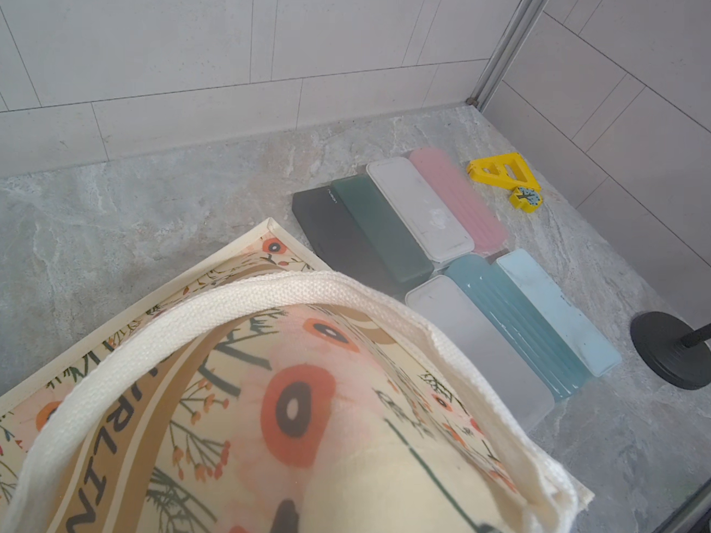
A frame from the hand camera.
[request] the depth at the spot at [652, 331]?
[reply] 614 millimeters
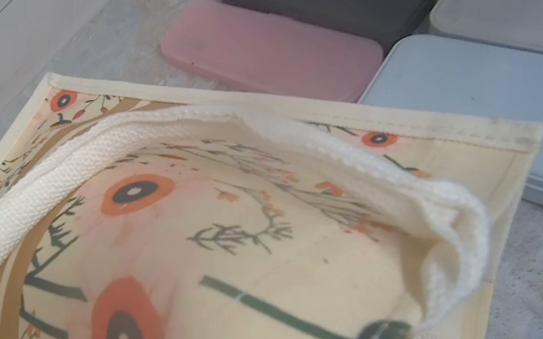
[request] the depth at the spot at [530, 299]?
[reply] 299 millimeters
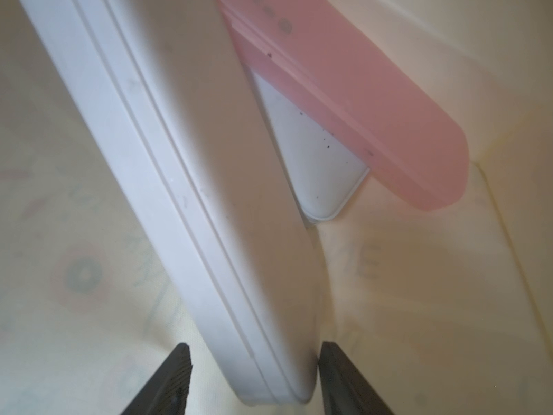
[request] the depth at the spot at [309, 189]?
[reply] 156 millimeters
